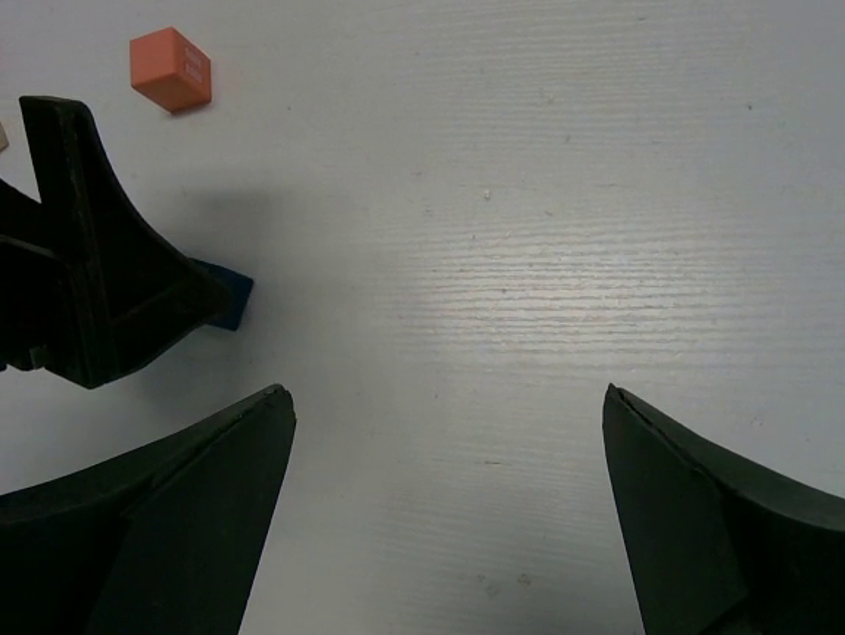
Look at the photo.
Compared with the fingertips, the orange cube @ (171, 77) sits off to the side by 15.9 cm to the left.
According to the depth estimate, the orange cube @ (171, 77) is 31.1 cm from the camera.
